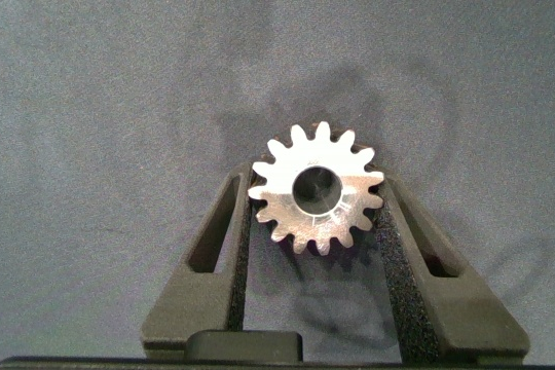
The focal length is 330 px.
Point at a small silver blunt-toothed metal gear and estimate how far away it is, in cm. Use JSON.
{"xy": [336, 199], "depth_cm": 10.8}
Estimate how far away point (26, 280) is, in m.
0.14
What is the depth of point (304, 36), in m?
0.12
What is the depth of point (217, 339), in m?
0.06
